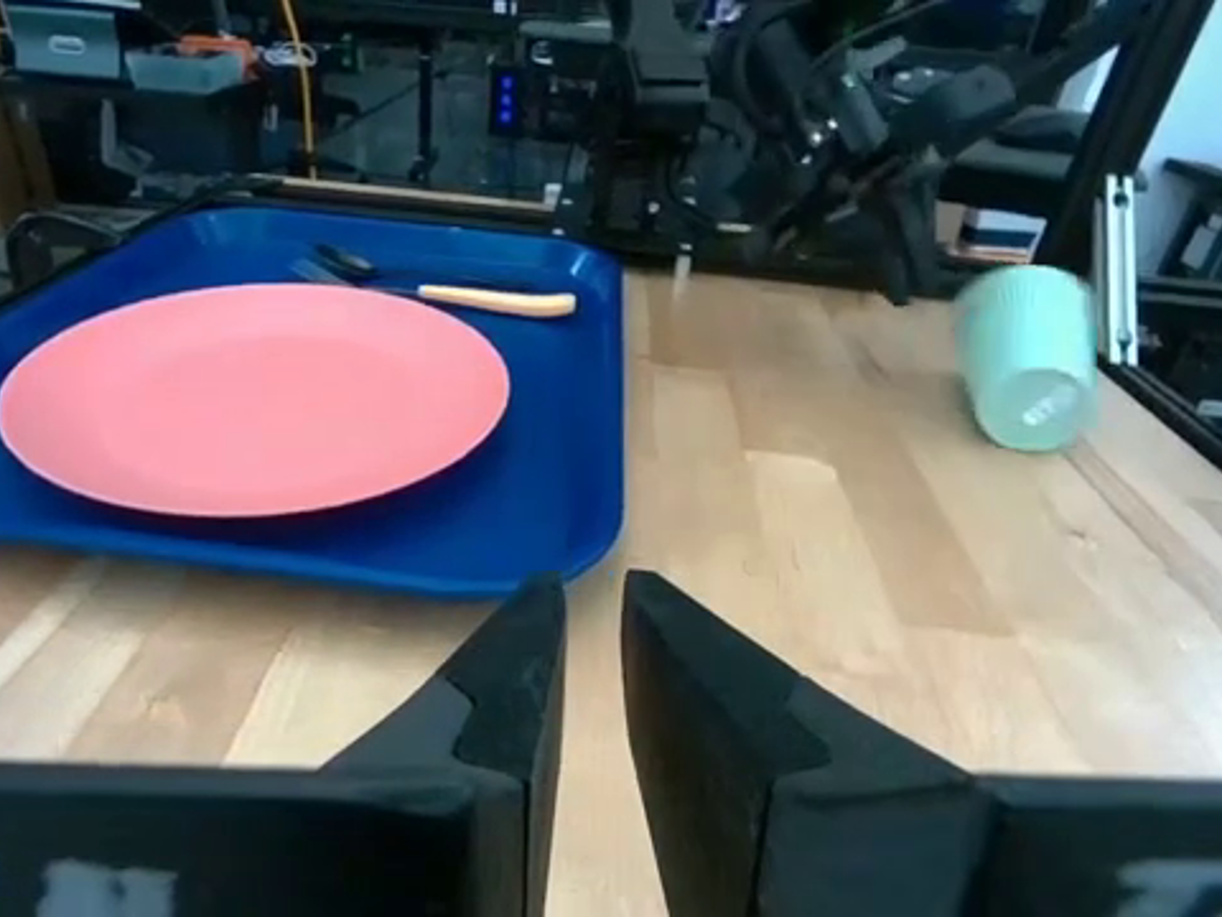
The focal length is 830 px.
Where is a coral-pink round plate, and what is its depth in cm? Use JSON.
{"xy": [266, 398], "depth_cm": 45.6}
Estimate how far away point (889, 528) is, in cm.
40.6
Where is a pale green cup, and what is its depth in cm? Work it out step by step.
Location: (1024, 329)
Endpoints: (1025, 266), (1025, 449)
Size in pixels = 449 - 266 = 183 px
True size ≈ 11.5 cm
Depth = focal length * true size / size in pixels = 830 * 11.5 / 183 = 52.2 cm
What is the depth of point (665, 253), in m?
0.712
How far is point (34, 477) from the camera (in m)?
0.384
